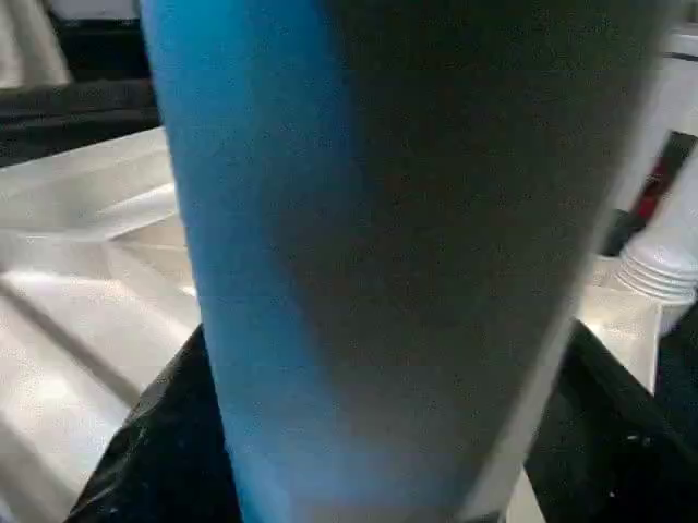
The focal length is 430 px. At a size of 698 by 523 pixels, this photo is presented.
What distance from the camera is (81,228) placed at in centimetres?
33.8

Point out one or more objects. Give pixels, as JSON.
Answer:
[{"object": "ribbed underside", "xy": [76, 272]}]
